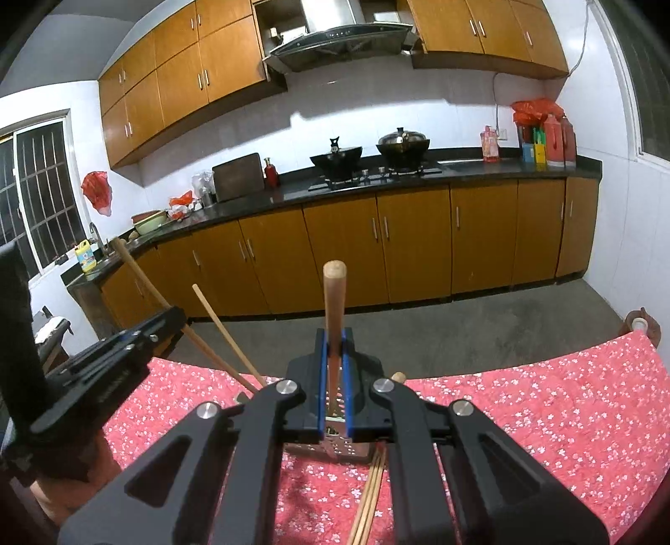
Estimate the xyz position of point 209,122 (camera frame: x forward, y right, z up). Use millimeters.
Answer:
(1609, -992, 1199)

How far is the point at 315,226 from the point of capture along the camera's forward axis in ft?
4.360

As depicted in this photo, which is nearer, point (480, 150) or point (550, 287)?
point (550, 287)

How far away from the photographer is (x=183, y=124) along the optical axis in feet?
4.650

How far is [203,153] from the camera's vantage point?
1739mm

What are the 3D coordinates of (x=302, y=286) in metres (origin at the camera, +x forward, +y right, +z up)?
(1.526, -0.191, -0.077)

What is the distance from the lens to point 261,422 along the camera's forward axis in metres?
0.062

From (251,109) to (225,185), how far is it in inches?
24.61

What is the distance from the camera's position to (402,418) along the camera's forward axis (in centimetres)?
6.4

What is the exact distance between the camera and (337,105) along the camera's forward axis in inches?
58.72

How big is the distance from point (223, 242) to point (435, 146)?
5.018 feet

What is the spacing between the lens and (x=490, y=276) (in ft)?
4.427

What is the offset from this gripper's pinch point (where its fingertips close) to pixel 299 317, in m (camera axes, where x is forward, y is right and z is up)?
(1.555, -0.231, -0.255)

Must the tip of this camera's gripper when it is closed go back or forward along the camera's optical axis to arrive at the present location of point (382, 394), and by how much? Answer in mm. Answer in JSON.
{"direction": "back", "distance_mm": 55}

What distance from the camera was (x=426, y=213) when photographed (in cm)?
122.4

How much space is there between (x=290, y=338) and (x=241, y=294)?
44.6 cm

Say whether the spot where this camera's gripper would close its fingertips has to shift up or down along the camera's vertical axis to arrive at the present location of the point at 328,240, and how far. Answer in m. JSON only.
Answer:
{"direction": "up", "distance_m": 0.212}

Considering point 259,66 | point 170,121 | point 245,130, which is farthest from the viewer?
point 245,130

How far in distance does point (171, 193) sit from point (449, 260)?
229.1cm

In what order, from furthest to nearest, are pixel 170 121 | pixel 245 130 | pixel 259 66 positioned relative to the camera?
pixel 245 130 > pixel 170 121 > pixel 259 66

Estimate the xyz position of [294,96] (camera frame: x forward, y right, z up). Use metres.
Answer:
(1.484, -0.278, 1.239)

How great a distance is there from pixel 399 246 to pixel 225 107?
1.514m

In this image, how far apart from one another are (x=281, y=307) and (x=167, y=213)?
1422 millimetres

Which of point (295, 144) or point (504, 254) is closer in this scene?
point (504, 254)

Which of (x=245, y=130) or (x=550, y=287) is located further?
(x=245, y=130)

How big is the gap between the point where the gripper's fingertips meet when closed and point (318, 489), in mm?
273

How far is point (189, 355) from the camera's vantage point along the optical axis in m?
1.499
